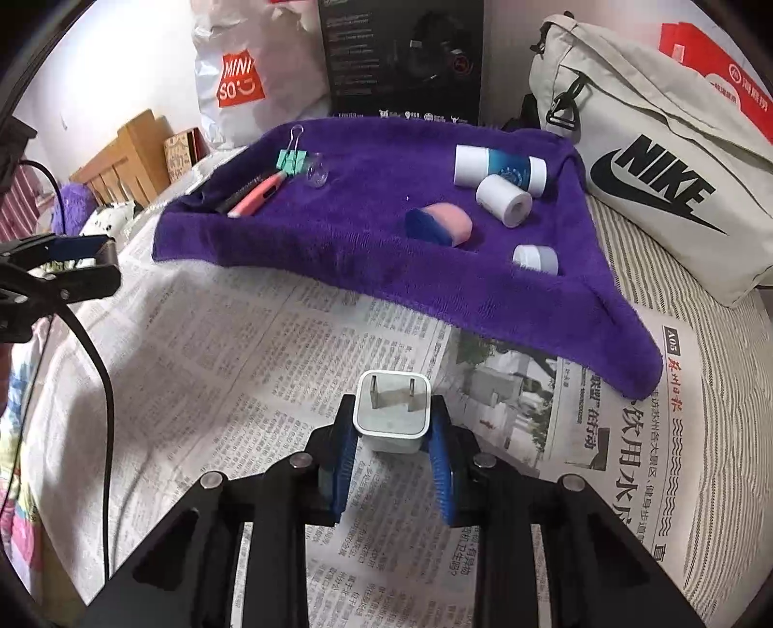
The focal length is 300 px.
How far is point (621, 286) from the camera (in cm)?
16.6
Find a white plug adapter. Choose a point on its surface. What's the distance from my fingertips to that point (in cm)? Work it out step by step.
Where the fingertips would meet: pixel (395, 410), depth ≈ 12.9 cm
White plug adapter: pixel (392, 411), depth ≈ 10.4 cm
Ahead = object depth - fingertip depth = 10.4 - 12.9 = -2.5 cm
Right of the fingertips ≈ -0.1 cm
Down from the fingertips ≈ -0.7 cm
Straight-line distance = sqrt(ahead^2 + right^2 + down^2) = sqrt((-2.5)^2 + (-0.1)^2 + (-0.7)^2) = 2.6 cm
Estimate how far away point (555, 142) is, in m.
0.211
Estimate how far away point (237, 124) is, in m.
0.318
